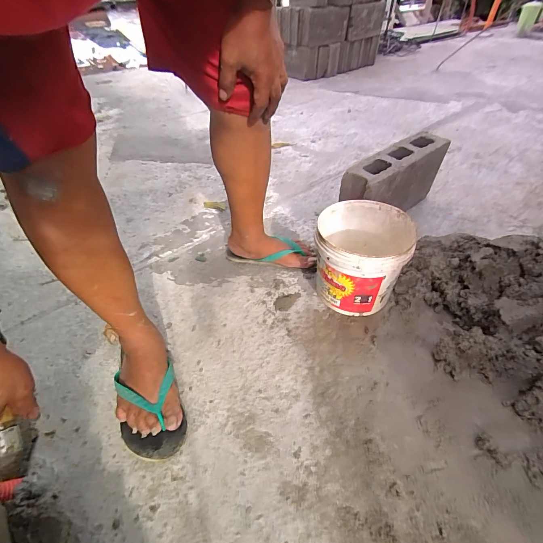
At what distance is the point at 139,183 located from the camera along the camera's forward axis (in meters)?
1.16

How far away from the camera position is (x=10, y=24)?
216 millimetres

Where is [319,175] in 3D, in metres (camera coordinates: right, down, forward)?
(0.189, -0.375, 1.234)

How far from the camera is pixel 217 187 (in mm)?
1176

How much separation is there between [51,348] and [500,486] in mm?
841

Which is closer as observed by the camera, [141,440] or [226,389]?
[141,440]

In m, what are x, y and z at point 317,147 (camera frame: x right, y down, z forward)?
(0.209, -0.569, 1.439)

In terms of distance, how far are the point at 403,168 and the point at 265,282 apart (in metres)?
0.48

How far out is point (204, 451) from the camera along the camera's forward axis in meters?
0.51

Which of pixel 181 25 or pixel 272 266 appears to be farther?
pixel 272 266

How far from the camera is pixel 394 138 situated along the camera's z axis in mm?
1511

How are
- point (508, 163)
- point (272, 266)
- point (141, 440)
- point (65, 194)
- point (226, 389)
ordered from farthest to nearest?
point (508, 163) → point (272, 266) → point (226, 389) → point (141, 440) → point (65, 194)

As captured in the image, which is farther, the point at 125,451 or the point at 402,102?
the point at 402,102

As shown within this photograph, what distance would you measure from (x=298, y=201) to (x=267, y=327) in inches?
22.05

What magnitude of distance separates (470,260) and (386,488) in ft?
1.60

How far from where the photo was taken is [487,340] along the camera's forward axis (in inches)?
23.61

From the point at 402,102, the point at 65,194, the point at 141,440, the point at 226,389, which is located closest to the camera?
the point at 65,194

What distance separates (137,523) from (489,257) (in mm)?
788

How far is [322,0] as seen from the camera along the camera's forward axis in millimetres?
2137

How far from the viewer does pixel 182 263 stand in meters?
0.85

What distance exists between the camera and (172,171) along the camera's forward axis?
1.27 m

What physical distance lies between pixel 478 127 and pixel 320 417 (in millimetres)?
1748

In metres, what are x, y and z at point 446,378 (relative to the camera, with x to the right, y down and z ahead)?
(0.332, 0.203, 0.593)
